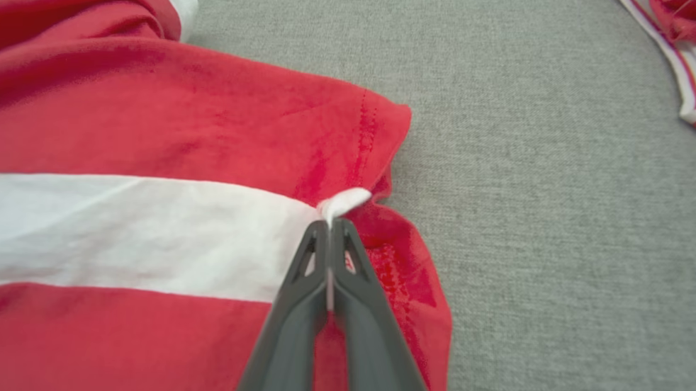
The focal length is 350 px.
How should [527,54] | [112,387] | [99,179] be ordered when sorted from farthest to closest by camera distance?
[527,54] > [99,179] > [112,387]

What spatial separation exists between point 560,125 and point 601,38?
76mm

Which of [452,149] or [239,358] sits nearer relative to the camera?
[239,358]

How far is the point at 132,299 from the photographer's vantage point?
0.380 ft

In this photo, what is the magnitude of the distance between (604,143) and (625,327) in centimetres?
7.4

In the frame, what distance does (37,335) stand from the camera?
10.8 centimetres

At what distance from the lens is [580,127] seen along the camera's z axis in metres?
0.152

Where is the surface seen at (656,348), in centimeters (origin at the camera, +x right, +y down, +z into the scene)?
(9.0, 4.5, 10.5)

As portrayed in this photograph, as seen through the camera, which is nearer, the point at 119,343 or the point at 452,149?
the point at 119,343

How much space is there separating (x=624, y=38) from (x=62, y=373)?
285 mm

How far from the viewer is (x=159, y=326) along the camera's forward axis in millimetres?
112

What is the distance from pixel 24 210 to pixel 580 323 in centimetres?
18.9

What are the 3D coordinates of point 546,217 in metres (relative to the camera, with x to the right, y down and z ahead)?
(0.070, 0.008, 0.129)

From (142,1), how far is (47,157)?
8.5 centimetres

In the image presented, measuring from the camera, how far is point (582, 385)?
0.101 m

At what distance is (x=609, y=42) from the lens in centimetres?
18.6

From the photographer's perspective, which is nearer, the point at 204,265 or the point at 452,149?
the point at 204,265

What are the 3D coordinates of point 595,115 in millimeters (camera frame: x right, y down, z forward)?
(104, -34, 156)

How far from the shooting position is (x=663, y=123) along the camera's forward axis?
0.499 ft

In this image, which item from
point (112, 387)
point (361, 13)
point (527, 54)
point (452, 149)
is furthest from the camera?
point (361, 13)

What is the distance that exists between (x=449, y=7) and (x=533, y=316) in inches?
7.11

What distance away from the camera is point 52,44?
13.3 cm

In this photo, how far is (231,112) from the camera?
5.62 inches
